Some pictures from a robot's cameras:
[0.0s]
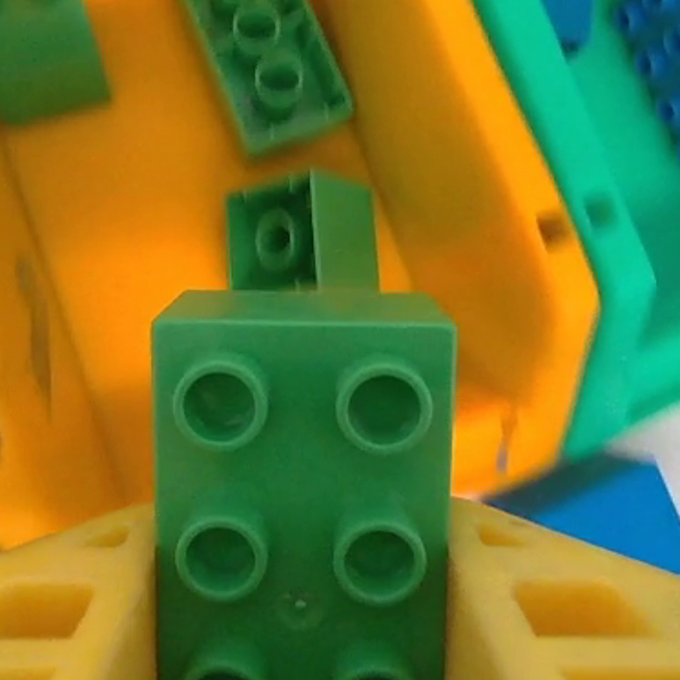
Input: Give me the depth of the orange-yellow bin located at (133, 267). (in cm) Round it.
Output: Roughly 20 cm.
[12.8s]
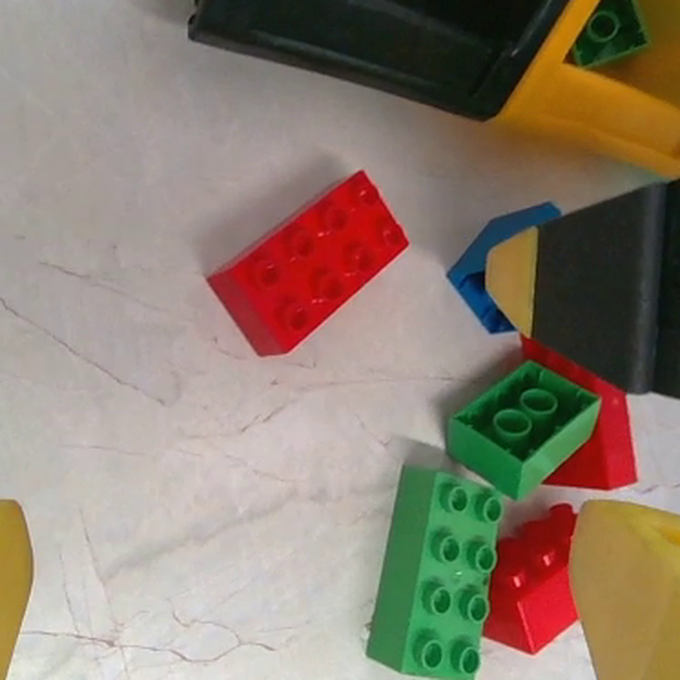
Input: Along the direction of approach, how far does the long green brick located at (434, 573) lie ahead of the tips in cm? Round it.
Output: 10 cm from the fingertips.
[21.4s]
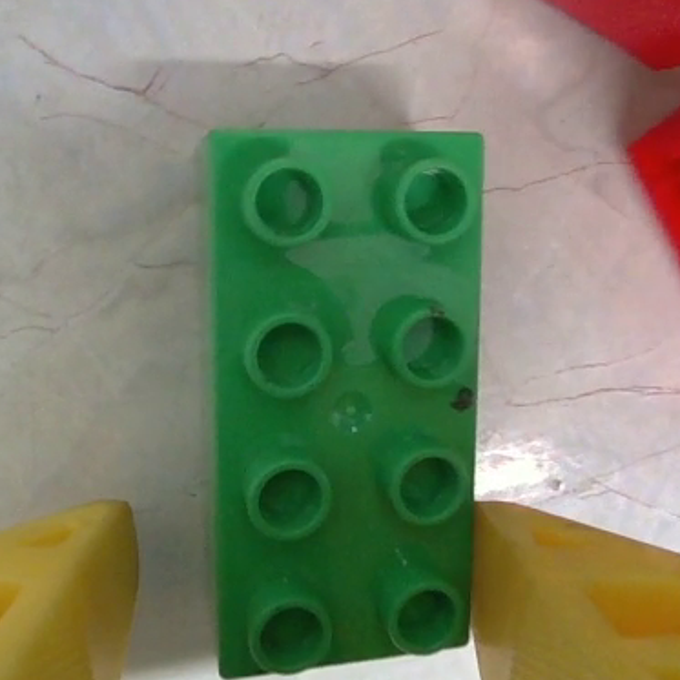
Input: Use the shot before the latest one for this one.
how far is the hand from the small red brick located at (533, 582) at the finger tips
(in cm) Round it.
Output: 18 cm, roughly.
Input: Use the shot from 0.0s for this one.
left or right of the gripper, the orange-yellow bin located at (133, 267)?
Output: The orange-yellow bin located at (133, 267)? left.
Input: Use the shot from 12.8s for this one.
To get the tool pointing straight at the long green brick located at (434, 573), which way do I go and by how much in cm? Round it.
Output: Adjust 4 cm right and 12 cm down.
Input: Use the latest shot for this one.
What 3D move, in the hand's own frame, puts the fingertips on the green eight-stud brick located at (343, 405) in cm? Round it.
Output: 0 cm right, 2 cm up and 0 cm back, gripper frame.
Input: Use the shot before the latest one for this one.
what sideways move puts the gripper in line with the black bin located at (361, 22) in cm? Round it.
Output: Around 2 cm right.
